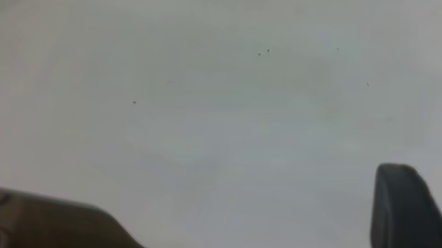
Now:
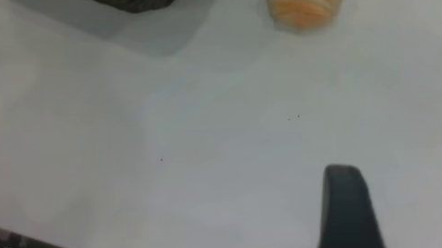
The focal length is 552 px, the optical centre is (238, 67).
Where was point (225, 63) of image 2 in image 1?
[191, 7]
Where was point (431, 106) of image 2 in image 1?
[395, 31]
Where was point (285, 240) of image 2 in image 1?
[264, 166]
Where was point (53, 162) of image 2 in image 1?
[22, 113]
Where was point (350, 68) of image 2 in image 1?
[315, 3]
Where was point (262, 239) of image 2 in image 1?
[241, 167]
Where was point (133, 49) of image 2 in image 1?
[97, 0]
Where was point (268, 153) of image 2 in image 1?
[241, 88]
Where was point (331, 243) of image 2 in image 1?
on the gripper
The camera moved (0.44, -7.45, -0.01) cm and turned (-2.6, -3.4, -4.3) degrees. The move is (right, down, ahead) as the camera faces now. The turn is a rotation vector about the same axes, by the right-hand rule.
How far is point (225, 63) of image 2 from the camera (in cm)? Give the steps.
Match in image 1: (191, 7)
Lens distortion: small
With the camera's turn undone = (191, 7) rotated by (2.6, 3.4, 4.3) degrees = (229, -20)
Parallax in y = -20 - 63 = -83 px
Pixels from centre = -20 - 67 = -87 px
Depth = (focal length * move down - pixels from centre * move ahead) / parallax = (552 * (-7.45) - (-87) * (-0.01)) / (-83) = (-4112.4 - 0.87) / (-83) = -4113.27 / (-83) = 49.6 cm
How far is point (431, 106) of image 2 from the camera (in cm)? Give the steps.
Match in image 1: (395, 31)
Lens distortion: small
With the camera's turn undone = (395, 31) rotated by (2.6, 3.4, 4.3) degrees = (435, 18)
Parallax in y = 18 - 106 = -88 px
Pixels from centre = 18 - 67 = -49 px
Depth = (focal length * move down - pixels from centre * move ahead) / parallax = (552 * (-7.45) - (-49) * (-0.01)) / (-88) = (-4112.4 - 0.49) / (-88) = -4112.89 / (-88) = 46.7 cm
